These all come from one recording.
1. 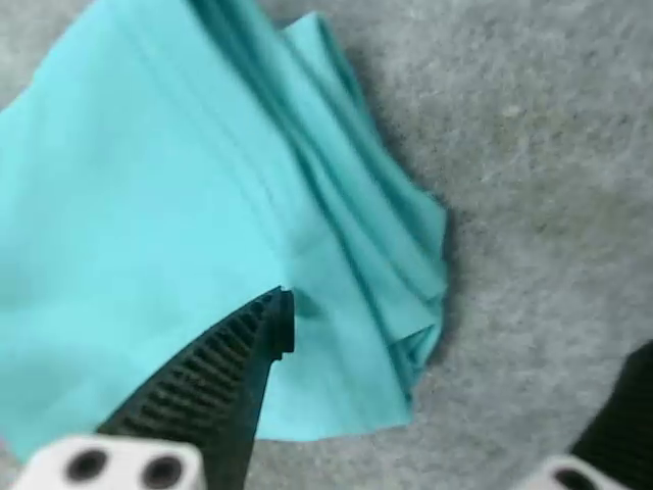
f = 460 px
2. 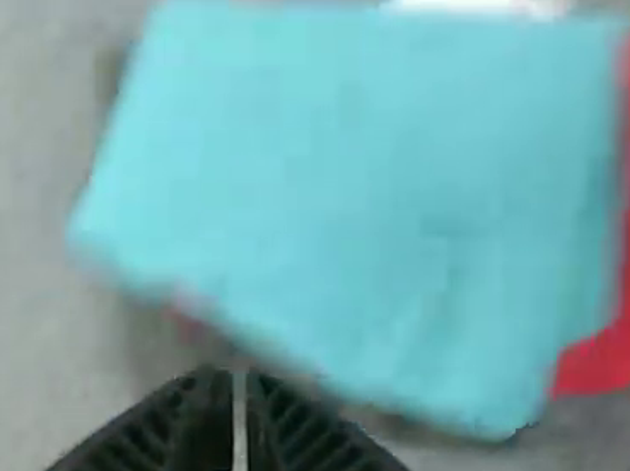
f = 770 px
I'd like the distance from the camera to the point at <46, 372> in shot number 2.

The depth is 12.3 inches.

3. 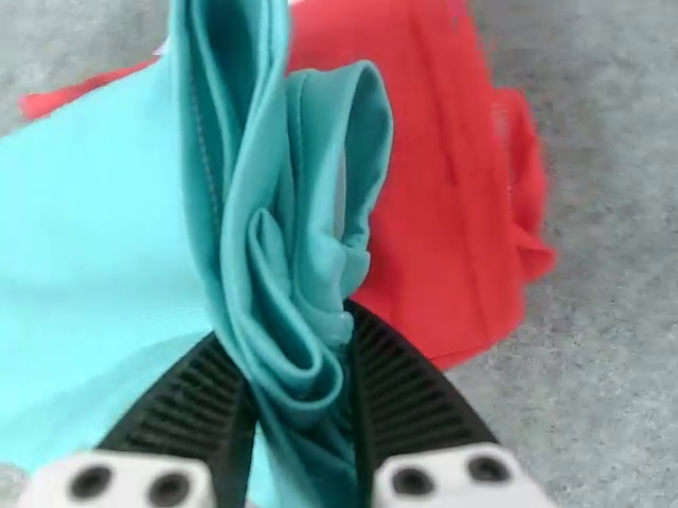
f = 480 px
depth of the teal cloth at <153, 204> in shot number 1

Close to 5.6 inches.

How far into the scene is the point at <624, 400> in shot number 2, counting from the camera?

About 12.5 inches.

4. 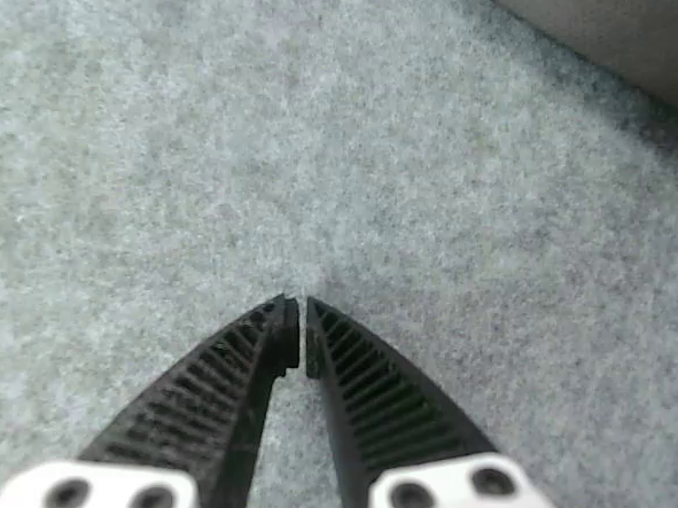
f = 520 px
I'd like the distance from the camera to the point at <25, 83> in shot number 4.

Around 5.3 inches.

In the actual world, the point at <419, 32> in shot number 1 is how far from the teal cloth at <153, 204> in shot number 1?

It's about 3.6 inches.

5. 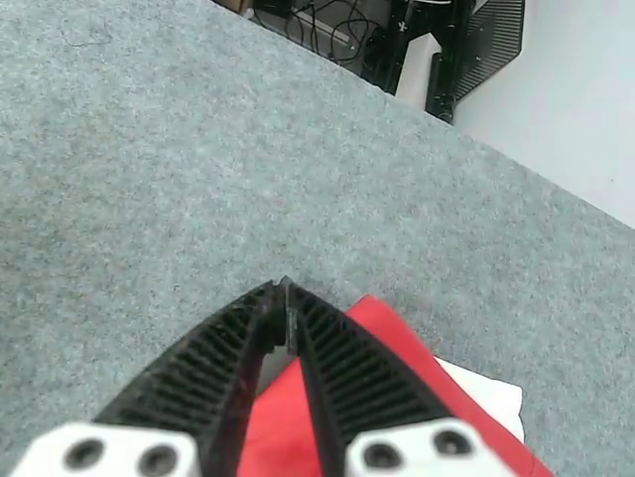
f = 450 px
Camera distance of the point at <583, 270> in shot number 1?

5.3 inches from the camera.

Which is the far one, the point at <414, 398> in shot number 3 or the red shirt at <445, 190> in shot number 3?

The red shirt at <445, 190> in shot number 3 is the more distant one.

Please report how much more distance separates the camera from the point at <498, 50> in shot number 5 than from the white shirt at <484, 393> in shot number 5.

Estimated 22.4 inches.

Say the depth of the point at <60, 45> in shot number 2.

The camera is 13.5 inches from the point at <60, 45> in shot number 2.

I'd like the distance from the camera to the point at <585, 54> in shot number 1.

The depth is 4.7 inches.

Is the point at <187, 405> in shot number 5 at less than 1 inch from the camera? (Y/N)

N

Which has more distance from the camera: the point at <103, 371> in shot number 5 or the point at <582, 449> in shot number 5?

The point at <582, 449> in shot number 5 is further.

